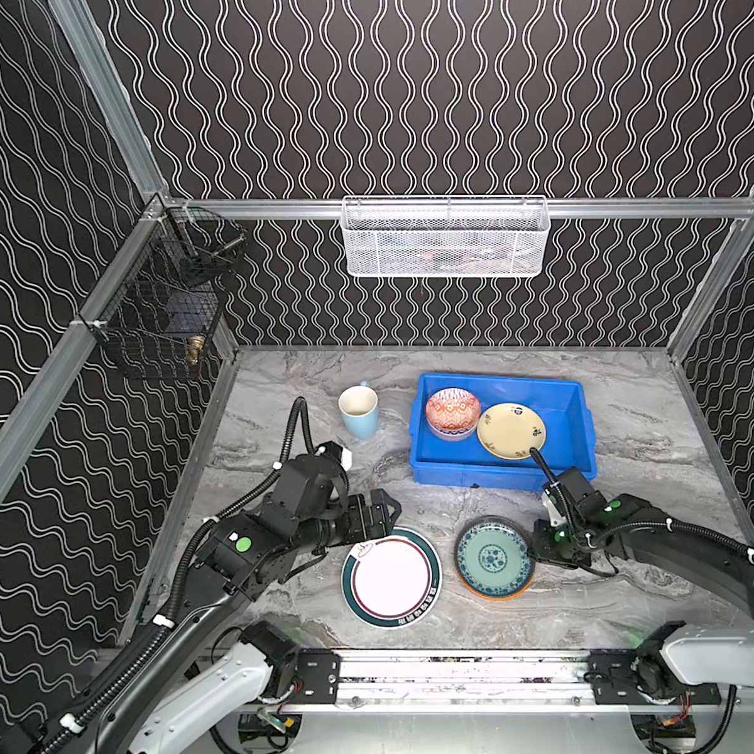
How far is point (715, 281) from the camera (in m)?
1.068
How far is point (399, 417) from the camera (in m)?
1.088
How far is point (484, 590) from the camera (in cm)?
83.8
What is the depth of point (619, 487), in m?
0.979
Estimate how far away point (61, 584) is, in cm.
70.2
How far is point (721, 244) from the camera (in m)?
1.028
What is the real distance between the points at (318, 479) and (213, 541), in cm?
12.6
